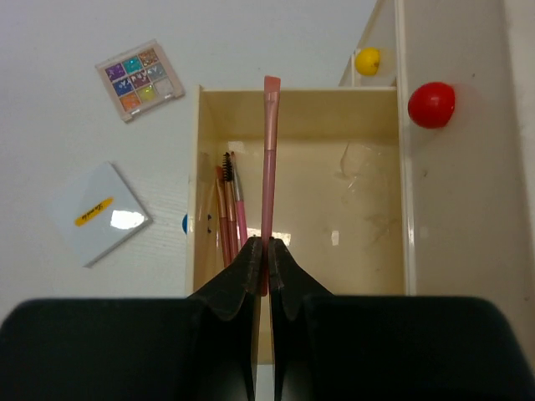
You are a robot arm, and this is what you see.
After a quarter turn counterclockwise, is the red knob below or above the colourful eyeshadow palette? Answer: above
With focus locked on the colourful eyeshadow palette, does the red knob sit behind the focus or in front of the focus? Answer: in front of the focus
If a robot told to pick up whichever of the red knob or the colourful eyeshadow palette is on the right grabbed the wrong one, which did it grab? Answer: the colourful eyeshadow palette
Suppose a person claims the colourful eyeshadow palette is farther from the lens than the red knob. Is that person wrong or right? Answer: right
